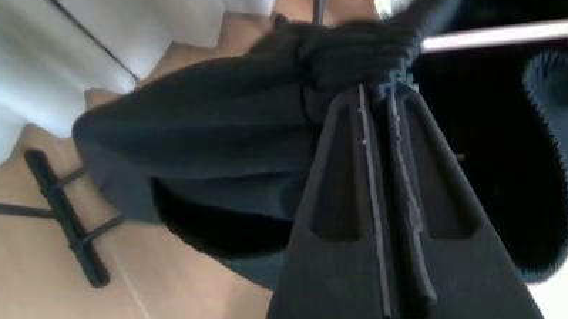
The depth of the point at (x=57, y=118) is 124.7 centimetres.
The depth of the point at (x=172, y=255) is 126.7 centimetres.
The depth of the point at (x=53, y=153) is 133.2 centimetres.
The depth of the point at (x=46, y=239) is 129.3 centimetres.
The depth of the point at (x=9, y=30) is 97.3 centimetres.
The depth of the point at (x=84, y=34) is 103.0 centimetres.
